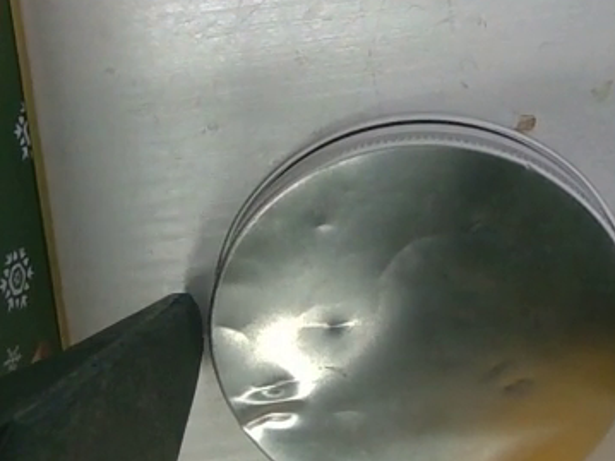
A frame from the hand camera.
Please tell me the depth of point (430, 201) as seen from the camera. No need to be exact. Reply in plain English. The camera is 5 inches from point (430, 201).
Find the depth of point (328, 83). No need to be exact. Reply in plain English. It's about 5 inches away.
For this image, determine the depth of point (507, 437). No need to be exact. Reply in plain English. Roughly 6 inches from the viewpoint.
